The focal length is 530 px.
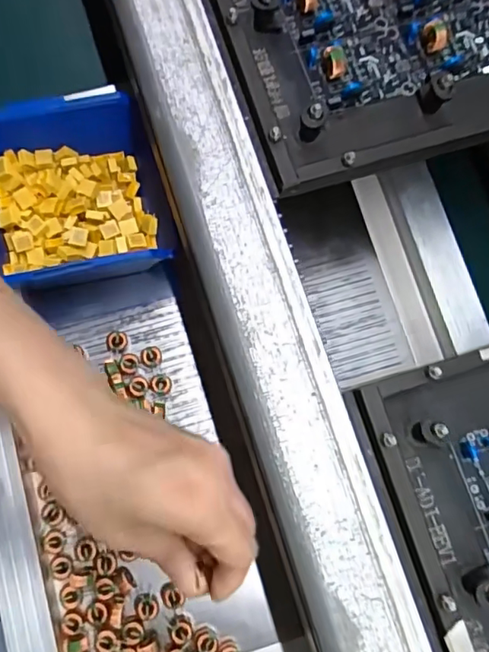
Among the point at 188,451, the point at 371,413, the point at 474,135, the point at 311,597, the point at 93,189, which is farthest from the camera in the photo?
the point at 93,189

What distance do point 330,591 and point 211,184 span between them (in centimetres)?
21.6

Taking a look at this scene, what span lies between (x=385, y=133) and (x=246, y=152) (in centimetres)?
8.3

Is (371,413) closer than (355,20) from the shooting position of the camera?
Yes

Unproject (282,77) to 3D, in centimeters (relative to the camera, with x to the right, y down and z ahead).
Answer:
(2.2, -15.0, 32.5)

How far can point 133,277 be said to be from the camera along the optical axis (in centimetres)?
39.8

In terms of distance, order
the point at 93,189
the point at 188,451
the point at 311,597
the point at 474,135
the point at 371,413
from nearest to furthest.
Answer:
1. the point at 188,451
2. the point at 311,597
3. the point at 371,413
4. the point at 474,135
5. the point at 93,189

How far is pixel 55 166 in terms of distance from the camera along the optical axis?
382 millimetres

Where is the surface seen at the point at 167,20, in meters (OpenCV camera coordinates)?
(-0.046, -0.180, 0.314)

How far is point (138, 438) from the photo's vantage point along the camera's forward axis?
0.223 meters

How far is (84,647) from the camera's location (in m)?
0.326

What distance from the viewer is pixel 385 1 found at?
0.343 meters

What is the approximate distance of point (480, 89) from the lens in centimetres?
32.8

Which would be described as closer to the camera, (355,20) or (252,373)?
(252,373)

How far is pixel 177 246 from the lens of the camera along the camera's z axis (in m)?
0.357

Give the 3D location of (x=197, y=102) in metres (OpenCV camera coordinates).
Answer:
(-0.028, -0.127, 0.302)

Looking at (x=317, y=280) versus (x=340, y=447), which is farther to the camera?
(x=317, y=280)

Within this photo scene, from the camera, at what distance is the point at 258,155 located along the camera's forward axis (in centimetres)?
31.6

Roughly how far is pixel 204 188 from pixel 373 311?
177 mm

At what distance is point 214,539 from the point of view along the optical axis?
0.722 feet

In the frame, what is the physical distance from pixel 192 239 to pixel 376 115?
0.136 m

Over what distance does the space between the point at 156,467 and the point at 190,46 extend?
9.54 inches

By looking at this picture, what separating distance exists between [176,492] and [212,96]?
222mm
